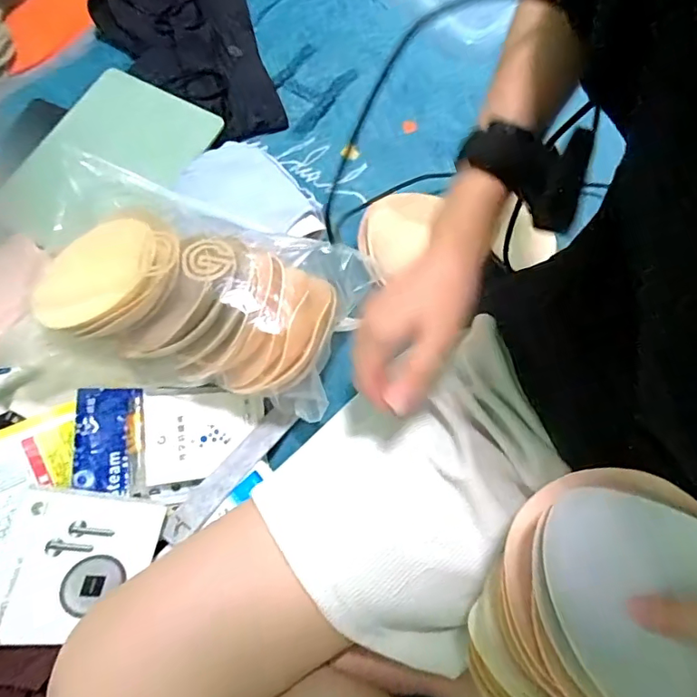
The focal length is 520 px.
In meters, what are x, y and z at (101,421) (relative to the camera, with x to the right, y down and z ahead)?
(-0.212, 0.062, 0.463)

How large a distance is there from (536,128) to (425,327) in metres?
0.150

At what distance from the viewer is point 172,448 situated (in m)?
0.467

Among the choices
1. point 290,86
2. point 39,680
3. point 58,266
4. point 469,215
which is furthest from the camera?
point 290,86

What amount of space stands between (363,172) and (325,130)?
0.288ft

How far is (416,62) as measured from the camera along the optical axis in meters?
0.679

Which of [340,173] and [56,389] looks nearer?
[56,389]

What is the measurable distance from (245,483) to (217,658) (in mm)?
135

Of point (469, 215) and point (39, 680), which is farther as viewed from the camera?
point (39, 680)

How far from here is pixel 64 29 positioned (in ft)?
2.421

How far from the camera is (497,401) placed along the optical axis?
40.0 centimetres

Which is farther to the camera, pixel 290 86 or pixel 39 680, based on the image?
pixel 290 86

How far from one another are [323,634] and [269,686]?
1.79 inches

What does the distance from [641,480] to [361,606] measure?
205 mm

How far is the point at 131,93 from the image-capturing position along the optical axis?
0.624 meters

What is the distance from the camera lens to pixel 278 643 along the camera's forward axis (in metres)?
0.371

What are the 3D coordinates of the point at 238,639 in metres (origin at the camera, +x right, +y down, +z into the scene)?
(-0.074, 0.197, 0.367)

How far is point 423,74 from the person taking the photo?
0.673 metres

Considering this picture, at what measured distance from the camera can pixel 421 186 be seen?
1.863ft

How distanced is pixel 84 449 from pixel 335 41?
1.990ft

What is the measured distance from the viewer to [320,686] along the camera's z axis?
0.376 m

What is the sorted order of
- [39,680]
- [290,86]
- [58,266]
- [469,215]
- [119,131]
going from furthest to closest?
1. [290,86]
2. [119,131]
3. [58,266]
4. [39,680]
5. [469,215]

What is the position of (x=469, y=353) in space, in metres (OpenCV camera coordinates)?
(0.101, 0.004, 0.424)
